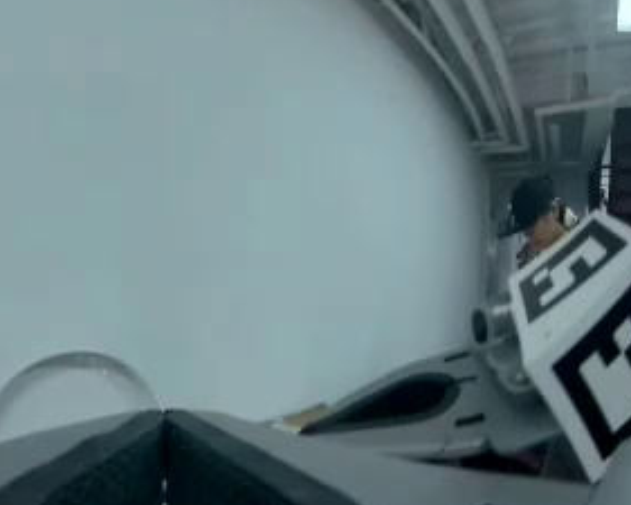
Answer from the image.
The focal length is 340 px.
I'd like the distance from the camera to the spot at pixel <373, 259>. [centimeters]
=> The spot at pixel <373, 259> sits about 153 centimeters away.
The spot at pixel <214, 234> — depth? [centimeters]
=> I'd say 82 centimeters.
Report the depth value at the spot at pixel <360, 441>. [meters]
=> Somewhere near 0.17 meters.
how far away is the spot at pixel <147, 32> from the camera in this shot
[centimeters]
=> The depth is 65 centimeters.
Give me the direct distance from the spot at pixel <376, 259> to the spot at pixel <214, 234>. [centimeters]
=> Estimated: 88 centimeters.
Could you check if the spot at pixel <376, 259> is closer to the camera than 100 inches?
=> Yep
